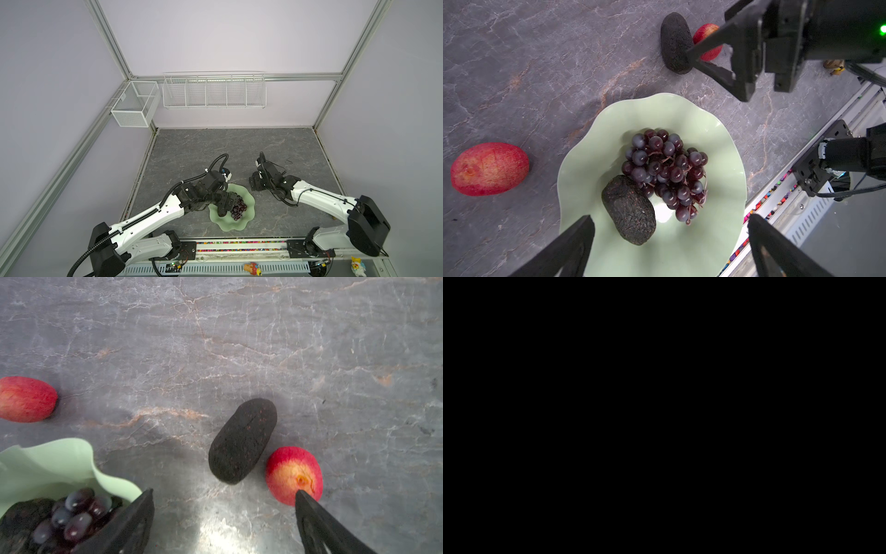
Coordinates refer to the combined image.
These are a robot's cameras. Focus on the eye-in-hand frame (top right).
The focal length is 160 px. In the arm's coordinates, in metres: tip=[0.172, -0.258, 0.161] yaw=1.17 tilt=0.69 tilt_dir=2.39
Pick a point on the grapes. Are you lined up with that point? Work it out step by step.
Grapes: at (665, 172)
Where the gripper would land if lowered vertically: (642, 195)
Offset right in the picture ≈ 0.028 m
Offset up in the picture ≈ 0.026 m
Picture right, in the arm's axes = (cos(yaw), sin(yaw)) = (cos(1.17), sin(1.17)) = (0.390, 0.921)
Picture up, in the arm's axes = (-sin(yaw), cos(yaw)) = (-0.921, 0.390)
Move = offset right × picture right + offset up × picture up = 0.028 × (0.390, 0.921) + 0.026 × (-0.921, 0.390) = (-0.013, 0.036) m
Goal = tip + move = (0.172, -0.258) + (-0.013, 0.036) = (0.159, -0.222) m
Distance to move = √((-0.013)² + 0.036²) = 0.038 m
Lined up (within 0.02 m)? 0.038 ≥ 0.02, so no
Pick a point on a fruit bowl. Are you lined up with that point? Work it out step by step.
Fruit bowl: at (718, 134)
Where the gripper would land if lowered vertically: (642, 195)
Offset right in the picture ≈ 0.105 m
Offset up in the picture ≈ 0.075 m
Picture right, in the arm's axes = (cos(yaw), sin(yaw)) = (cos(1.17), sin(1.17)) = (0.390, 0.921)
Picture up, in the arm's axes = (-sin(yaw), cos(yaw)) = (-0.921, 0.390)
Move = offset right × picture right + offset up × picture up = 0.105 × (0.390, 0.921) + 0.075 × (-0.921, 0.390) = (-0.028, 0.126) m
Goal = tip + move = (0.172, -0.258) + (-0.028, 0.126) = (0.144, -0.132) m
Distance to move = √((-0.028)² + 0.126²) = 0.129 m
Lined up (within 0.02 m)? 0.129 ≥ 0.02, so no
